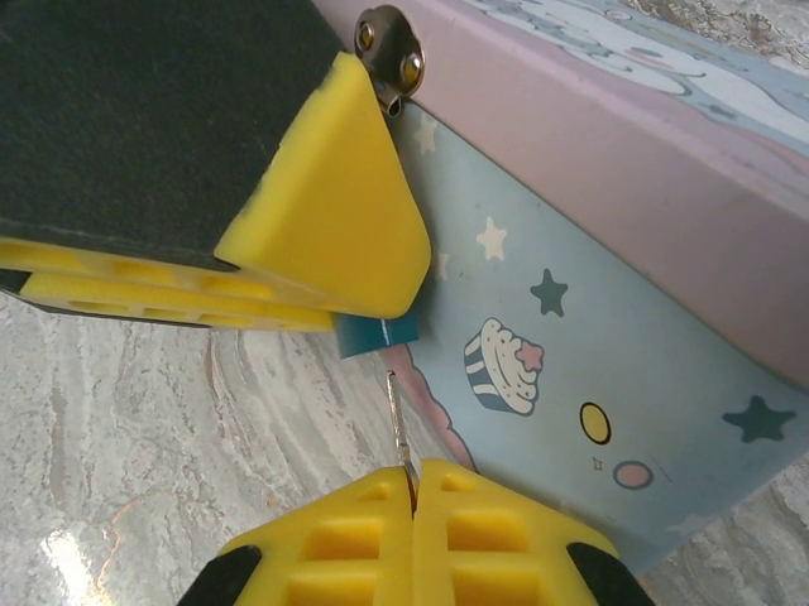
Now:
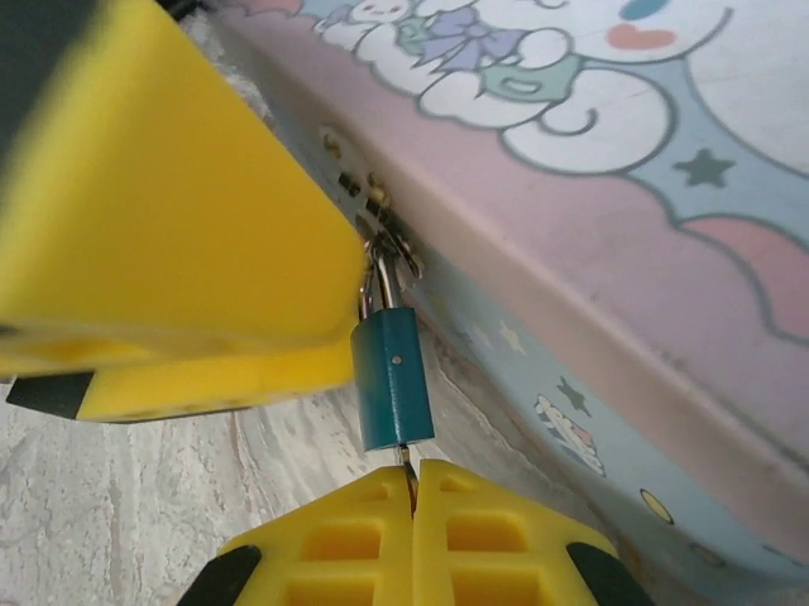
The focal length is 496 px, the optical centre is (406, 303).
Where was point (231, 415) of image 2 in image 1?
[207, 348]
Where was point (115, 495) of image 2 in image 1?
[59, 403]
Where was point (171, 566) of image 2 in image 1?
[129, 477]
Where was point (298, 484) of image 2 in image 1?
[276, 419]
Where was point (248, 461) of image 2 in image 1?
[223, 392]
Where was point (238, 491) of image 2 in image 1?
[210, 418]
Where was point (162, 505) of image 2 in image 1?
[120, 420]
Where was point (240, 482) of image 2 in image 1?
[214, 410]
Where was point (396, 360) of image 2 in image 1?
moved
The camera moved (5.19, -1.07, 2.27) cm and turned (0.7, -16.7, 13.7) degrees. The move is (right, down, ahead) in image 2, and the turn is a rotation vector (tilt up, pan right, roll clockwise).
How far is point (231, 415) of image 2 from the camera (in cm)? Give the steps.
Match in image 1: (207, 348)
Lens distortion: small
With the camera's turn undone = (207, 348) rotated by (-0.7, 16.7, -13.7) degrees = (375, 377)
Disparity in x = 375 - 231 = 144 px
Pixels from centre = 375 - 406 = -31 px
Depth = (focal length * move right - pixels from centre * move ahead) / disparity = (496 * 5.19 - (-31) * 2.27) / 144 = (2574.24 - (-70.37)) / 144 = 2644.61 / 144 = 18.4 cm
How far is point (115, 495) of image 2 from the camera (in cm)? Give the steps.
Match in image 1: (59, 403)
Lens distortion: small
With the camera's turn undone = (59, 403) rotated by (-0.7, 16.7, -13.7) degrees = (269, 449)
Disparity in x = 269 - 115 = 154 px
Pixels from centre = 269 - 406 = -137 px
Depth = (focal length * move right - pixels from centre * move ahead) / disparity = (496 * 5.19 - (-137) * 2.27) / 154 = (2574.24 - (-310.99)) / 154 = 2885.23 / 154 = 18.7 cm
